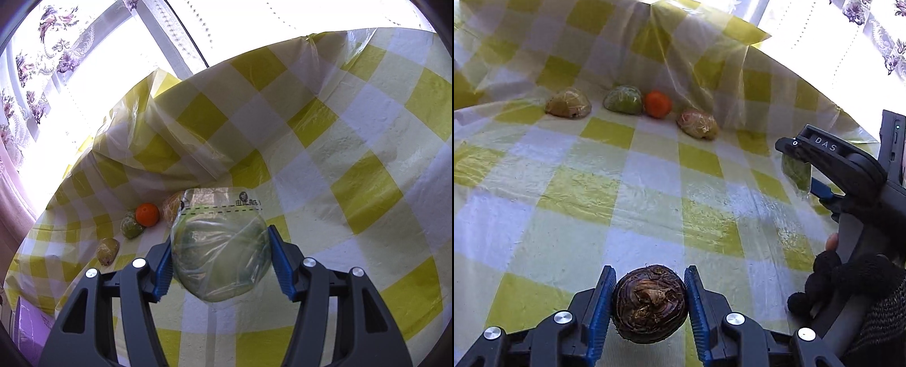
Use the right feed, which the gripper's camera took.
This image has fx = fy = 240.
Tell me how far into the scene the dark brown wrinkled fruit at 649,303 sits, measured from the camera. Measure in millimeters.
The camera is 90mm from the dark brown wrinkled fruit at 649,303.
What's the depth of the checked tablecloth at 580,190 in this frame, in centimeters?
The camera is 18.1cm from the checked tablecloth at 580,190.
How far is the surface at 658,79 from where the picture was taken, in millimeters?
Around 352mm.
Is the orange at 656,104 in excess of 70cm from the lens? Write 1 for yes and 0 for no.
0
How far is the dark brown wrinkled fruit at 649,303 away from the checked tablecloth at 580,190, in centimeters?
It's about 12.2cm.
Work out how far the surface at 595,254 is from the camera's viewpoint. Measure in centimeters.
I'd estimate 14.3cm.
